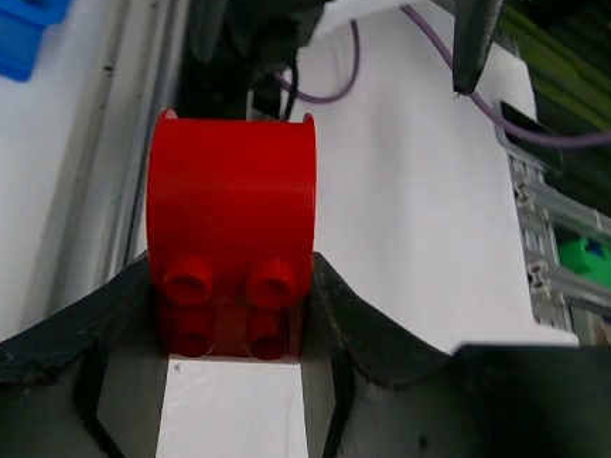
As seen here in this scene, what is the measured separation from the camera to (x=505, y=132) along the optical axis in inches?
31.65

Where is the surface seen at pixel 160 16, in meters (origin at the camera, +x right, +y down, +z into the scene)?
(-0.139, -0.204, 0.511)

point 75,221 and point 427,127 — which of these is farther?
point 427,127

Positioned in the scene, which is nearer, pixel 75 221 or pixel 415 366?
pixel 415 366

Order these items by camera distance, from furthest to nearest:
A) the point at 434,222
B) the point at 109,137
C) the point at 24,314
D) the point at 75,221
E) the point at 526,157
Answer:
the point at 526,157 → the point at 434,222 → the point at 109,137 → the point at 75,221 → the point at 24,314

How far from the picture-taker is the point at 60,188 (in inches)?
15.54

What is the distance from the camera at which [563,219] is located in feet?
2.68

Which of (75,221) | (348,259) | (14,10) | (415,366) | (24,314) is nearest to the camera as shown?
(415,366)

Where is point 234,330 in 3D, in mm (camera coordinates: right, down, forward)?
(-16, 22, 123)

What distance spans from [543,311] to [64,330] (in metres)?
0.72

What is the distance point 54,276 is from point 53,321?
1.036 ft

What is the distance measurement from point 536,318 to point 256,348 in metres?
0.66

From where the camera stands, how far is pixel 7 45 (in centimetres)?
36.1

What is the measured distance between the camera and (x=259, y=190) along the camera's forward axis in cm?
10.4

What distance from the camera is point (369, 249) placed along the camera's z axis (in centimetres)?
57.0

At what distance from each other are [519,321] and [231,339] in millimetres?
626

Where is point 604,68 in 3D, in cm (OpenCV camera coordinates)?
(187.5, -101.4, 358.9)

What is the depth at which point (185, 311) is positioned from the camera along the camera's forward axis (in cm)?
11.8

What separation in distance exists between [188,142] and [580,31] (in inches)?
160.33

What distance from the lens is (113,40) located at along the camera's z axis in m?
0.47

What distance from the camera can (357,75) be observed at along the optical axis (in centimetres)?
65.4

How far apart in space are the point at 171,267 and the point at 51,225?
1.037ft

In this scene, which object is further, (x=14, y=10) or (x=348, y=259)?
(x=348, y=259)
